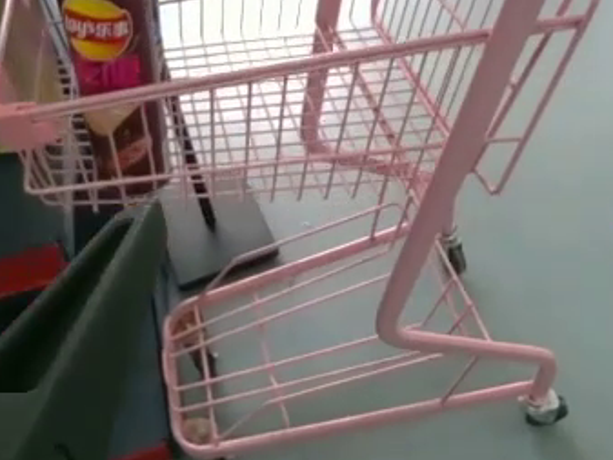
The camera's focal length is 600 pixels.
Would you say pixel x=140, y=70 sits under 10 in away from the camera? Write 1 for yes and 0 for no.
0
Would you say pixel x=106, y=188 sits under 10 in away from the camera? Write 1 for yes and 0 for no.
0
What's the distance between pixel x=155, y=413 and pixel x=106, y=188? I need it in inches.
About 20.2 in
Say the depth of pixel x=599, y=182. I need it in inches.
About 54.9 in
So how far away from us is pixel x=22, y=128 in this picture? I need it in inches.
About 17.2 in
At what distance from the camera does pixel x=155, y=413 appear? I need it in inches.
About 36.2 in
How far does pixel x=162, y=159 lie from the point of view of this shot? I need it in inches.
About 20.3 in
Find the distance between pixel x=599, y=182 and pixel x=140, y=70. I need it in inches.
About 49.4 in
